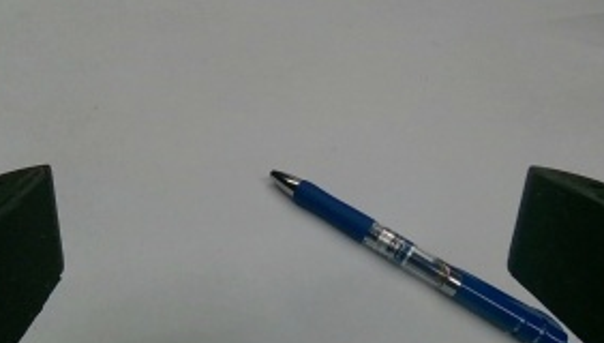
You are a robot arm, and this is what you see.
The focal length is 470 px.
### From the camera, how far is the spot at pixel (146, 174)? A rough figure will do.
Approx. 22 cm

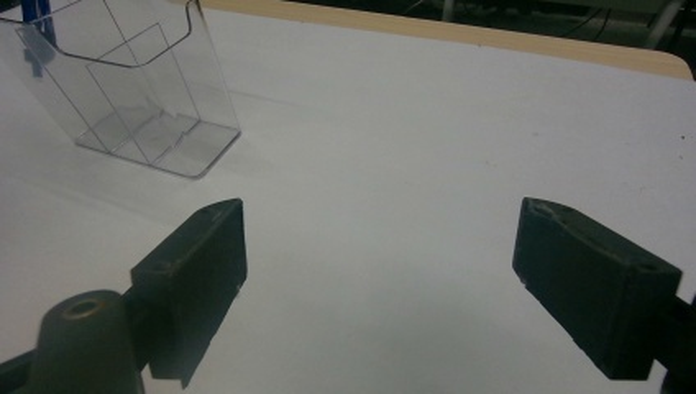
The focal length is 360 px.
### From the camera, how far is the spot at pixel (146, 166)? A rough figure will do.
Approx. 26 cm

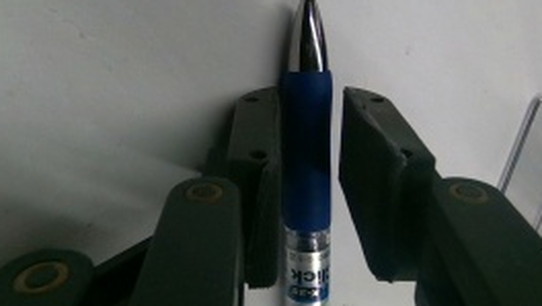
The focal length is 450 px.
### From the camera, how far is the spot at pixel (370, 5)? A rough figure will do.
Approx. 12 cm

